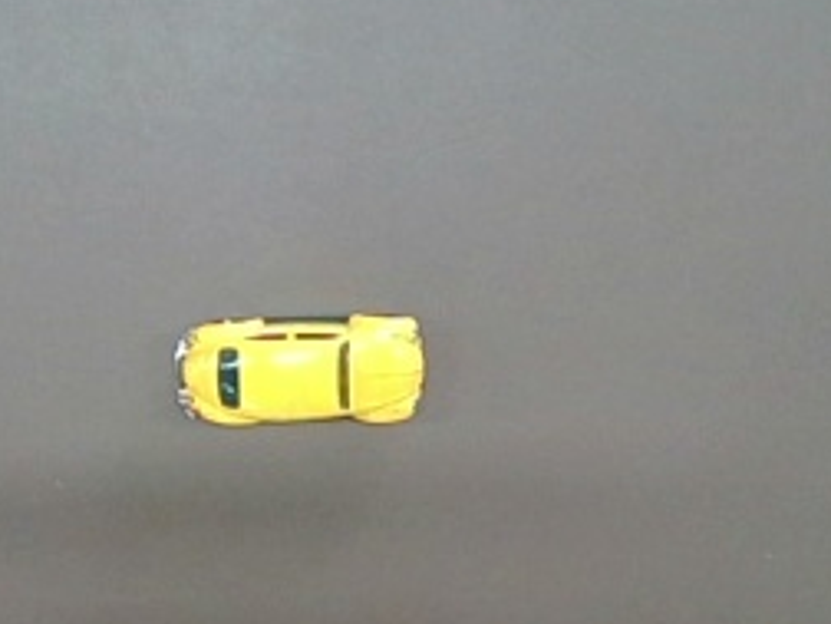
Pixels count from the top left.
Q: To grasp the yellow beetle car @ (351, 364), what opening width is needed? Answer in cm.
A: Approximately 4.5 centimetres
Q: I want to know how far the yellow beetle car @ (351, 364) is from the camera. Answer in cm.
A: Approximately 55.5 centimetres
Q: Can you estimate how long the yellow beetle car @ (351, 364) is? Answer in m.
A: Approximately 0.107 metres
